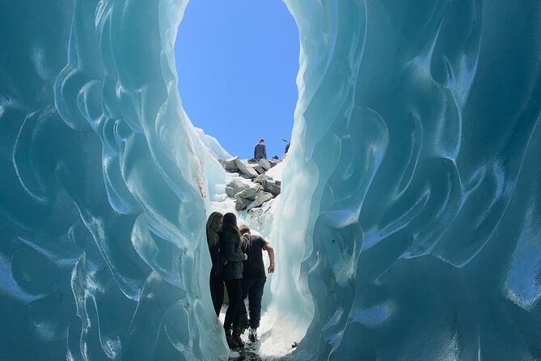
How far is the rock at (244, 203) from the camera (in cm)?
1003.1
